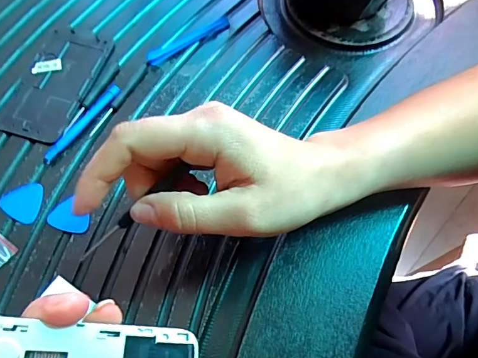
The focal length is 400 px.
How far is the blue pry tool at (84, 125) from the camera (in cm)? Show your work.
Edges: (118, 86), (44, 162)
Actual size across the view ~ 8.4 cm
Size in pixels = sqrt((118 - 44)**2 + (162 - 86)**2) = 106 px
Distance from the camera = focal length * actual size / size in pixels = 400 * 8.4 / 106 = 31.7 cm
